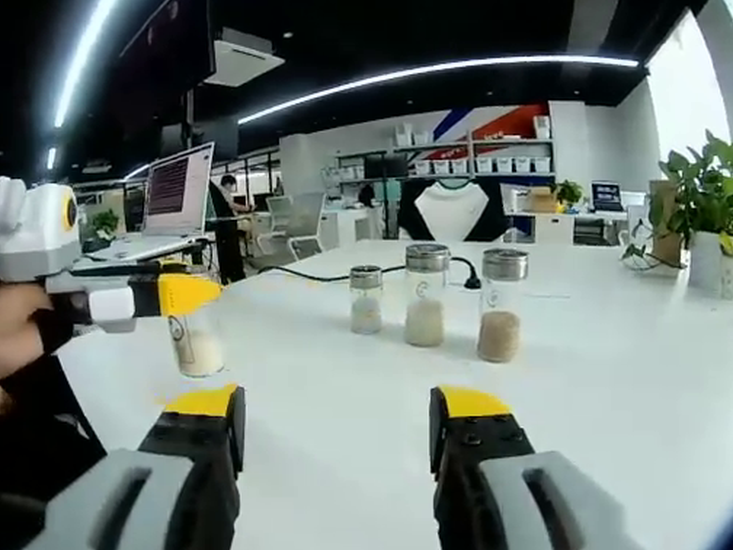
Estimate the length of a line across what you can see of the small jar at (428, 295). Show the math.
Physical span ≈ 4.3 cm
Edges: (408, 295), (443, 295)
Span in pixels = 443 - 408 = 35 px
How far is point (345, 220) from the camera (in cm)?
366.8
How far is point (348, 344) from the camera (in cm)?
39.0
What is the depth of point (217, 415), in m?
0.081
